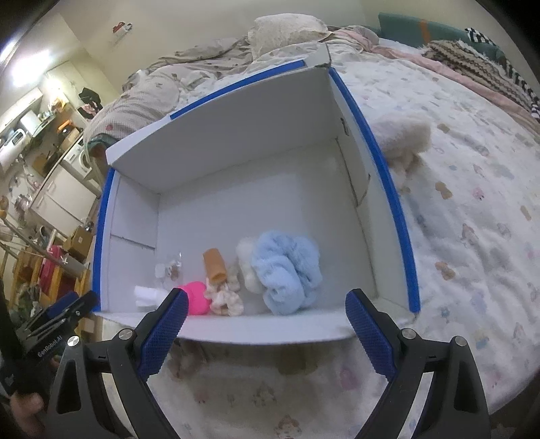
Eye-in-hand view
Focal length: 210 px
- From the camera's point of view, is the orange tube at pixel column 214, row 265 or the light blue fluffy cloth at pixel column 287, row 270 farther away?
= orange tube
- What's the camera's distance to the cream fluffy plush at pixel column 402, row 135? Give it in meters. Leave out the unit.
= 0.194
- Check whether the distance from the camera to the pink ball at pixel column 196, row 297 is below 0.1 metres. (yes/no)
= no
- Which is closer to the camera if you compare pixel column 263, row 275 and the cream scrunchie at pixel column 226, row 299?
= pixel column 263, row 275
- How much distance lies between the light blue fluffy cloth at pixel column 287, row 270 and pixel column 281, row 210, point to point? Give it in meters. Leave out the unit.
= 0.092
